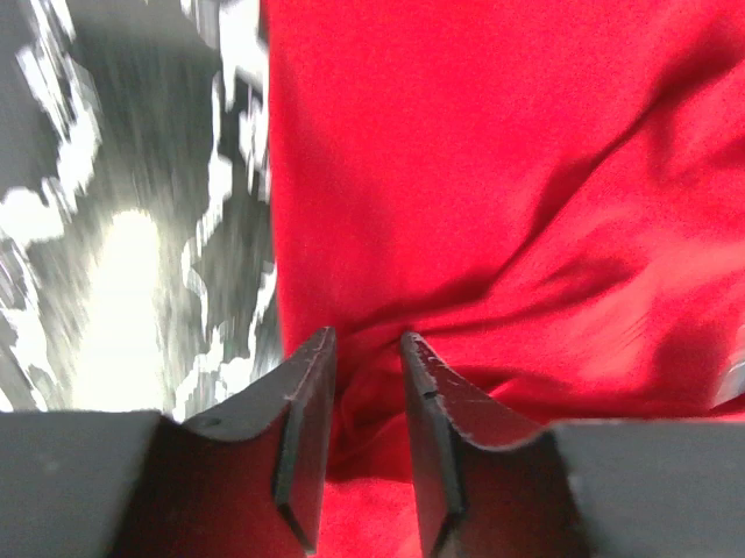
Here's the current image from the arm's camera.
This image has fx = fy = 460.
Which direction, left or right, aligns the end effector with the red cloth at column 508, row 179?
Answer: Right.
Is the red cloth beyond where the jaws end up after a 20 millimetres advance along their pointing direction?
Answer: Yes.
